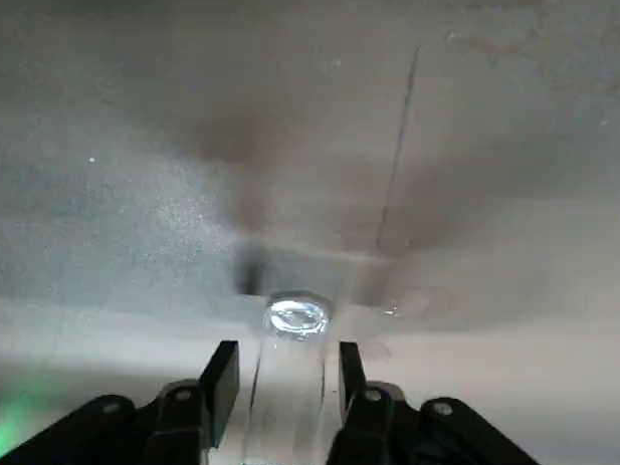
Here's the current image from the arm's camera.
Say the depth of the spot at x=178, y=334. 187 mm.
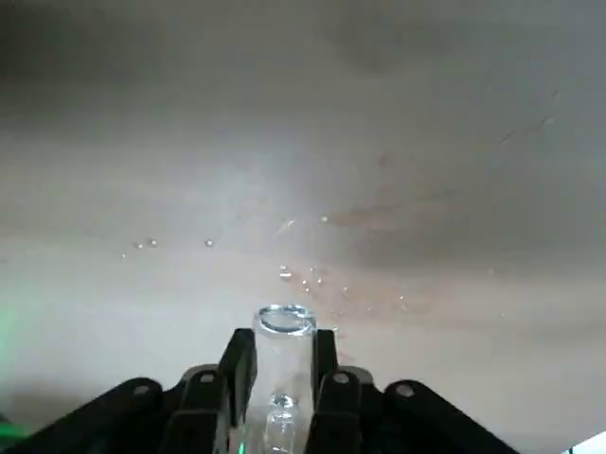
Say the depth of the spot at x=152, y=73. 176 mm.
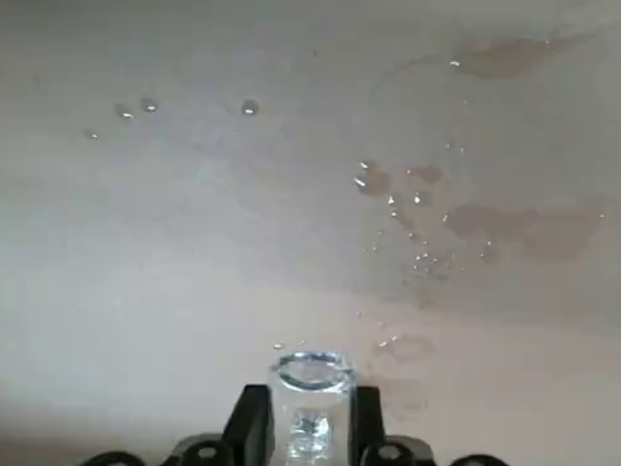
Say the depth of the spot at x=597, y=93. 193 mm.
